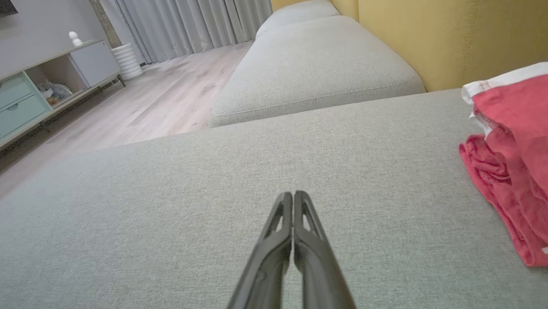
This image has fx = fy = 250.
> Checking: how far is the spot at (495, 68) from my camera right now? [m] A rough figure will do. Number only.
0.47
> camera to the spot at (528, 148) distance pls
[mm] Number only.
157
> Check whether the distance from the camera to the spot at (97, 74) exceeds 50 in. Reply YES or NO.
YES
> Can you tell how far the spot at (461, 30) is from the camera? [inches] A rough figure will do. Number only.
19
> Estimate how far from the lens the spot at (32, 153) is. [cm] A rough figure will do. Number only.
184
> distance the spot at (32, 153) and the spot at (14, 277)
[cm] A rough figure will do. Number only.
212
